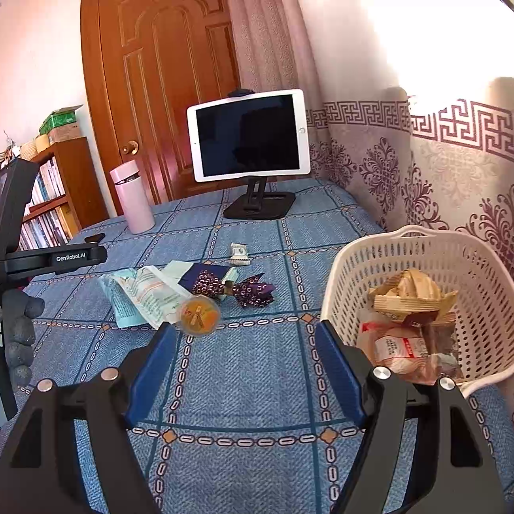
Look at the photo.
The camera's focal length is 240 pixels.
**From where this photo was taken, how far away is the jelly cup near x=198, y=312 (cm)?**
24.3 centimeters from the camera.

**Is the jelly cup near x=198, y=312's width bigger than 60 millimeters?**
No.

